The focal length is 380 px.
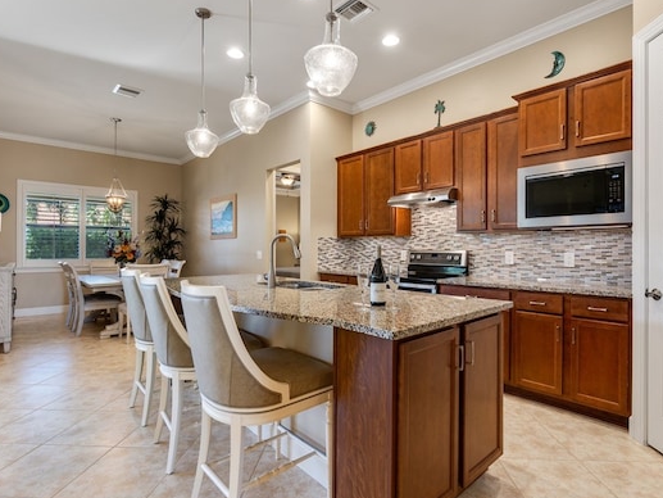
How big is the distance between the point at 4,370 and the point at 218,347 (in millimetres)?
3619

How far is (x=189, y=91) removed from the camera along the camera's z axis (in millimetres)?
4747

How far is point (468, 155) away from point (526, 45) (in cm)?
109

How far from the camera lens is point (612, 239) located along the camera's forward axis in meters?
2.80

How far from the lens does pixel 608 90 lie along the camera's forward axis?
2515 millimetres

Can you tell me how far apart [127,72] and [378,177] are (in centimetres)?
295

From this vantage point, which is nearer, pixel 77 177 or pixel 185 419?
pixel 185 419

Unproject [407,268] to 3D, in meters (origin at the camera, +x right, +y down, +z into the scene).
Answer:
(0.87, 0.23, 4.27)

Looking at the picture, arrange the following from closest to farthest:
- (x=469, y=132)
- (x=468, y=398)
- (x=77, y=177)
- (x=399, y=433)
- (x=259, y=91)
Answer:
(x=399, y=433)
(x=468, y=398)
(x=469, y=132)
(x=259, y=91)
(x=77, y=177)

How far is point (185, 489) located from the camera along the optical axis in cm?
185

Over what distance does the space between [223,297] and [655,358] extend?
2370mm

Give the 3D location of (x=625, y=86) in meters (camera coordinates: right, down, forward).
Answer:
(1.95, -1.08, 2.43)

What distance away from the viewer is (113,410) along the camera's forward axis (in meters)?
2.80

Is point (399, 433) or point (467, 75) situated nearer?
point (399, 433)

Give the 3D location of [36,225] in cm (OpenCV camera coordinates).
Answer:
(-503, -40, 678)

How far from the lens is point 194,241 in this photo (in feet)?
24.7

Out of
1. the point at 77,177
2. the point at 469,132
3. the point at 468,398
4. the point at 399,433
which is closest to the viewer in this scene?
the point at 399,433

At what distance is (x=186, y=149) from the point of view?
7380 mm

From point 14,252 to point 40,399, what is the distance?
4.80 meters

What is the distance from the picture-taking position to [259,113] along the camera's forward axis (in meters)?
2.92

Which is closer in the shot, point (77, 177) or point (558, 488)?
point (558, 488)

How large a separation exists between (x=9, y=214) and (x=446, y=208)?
275 inches

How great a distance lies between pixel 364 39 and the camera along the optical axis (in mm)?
3486
